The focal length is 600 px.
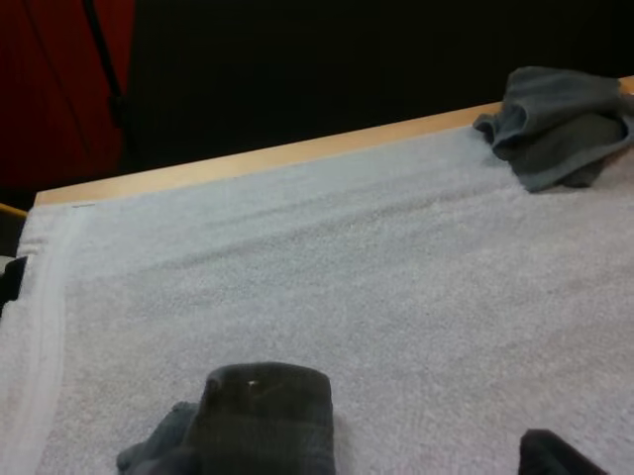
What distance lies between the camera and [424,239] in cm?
37.3

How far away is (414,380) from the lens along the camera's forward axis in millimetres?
306

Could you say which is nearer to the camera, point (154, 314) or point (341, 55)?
point (154, 314)

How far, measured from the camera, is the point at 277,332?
332 mm

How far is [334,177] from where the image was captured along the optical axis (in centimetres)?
42.0

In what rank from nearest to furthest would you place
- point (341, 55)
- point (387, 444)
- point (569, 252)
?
point (387, 444)
point (569, 252)
point (341, 55)

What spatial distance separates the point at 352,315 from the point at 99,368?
137 millimetres

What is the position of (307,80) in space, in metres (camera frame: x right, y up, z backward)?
(-0.027, 0.197, -0.708)

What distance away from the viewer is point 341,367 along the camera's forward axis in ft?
1.029

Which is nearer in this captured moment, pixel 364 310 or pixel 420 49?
pixel 364 310

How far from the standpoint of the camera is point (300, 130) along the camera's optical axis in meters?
0.683

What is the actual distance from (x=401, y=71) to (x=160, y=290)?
47.0 cm

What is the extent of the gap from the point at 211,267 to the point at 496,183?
19.9 centimetres

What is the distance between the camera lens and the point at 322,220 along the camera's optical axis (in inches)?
15.40

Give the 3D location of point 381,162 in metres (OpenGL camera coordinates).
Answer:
(0.036, 0.061, -0.428)

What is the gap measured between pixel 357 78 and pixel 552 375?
0.491 meters

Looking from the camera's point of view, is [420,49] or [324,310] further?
[420,49]

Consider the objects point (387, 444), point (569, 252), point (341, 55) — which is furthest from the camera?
point (341, 55)

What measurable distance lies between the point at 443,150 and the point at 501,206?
67 mm

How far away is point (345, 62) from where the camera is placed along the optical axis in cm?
72.7

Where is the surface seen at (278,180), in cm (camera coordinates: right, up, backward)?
(-3.6, 4.7, -42.2)

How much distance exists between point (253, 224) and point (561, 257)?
19.1cm

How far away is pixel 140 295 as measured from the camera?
0.354 metres
